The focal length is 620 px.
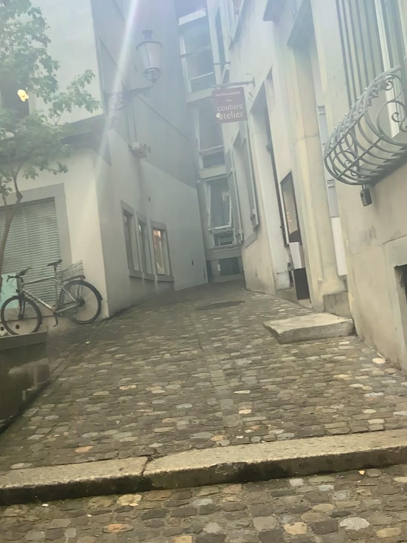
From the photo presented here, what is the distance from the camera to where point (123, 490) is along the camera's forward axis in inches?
115

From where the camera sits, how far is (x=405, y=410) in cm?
340

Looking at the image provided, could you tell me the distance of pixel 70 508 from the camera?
9.30ft

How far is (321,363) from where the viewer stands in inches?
179

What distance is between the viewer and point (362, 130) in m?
3.45

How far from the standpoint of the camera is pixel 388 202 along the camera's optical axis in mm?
4144

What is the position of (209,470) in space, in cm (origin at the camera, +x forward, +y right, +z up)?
(304, 3, -98)

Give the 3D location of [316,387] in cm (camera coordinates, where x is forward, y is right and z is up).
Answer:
(404, 73, -75)

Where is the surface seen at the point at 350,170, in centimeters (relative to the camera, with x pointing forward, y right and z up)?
(411, 98, 67)

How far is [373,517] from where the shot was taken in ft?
8.25

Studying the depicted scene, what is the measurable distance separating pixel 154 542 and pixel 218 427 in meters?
1.07

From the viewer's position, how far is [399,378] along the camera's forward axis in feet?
13.4

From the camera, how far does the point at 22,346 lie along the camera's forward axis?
437cm

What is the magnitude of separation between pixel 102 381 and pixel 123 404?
0.62 m
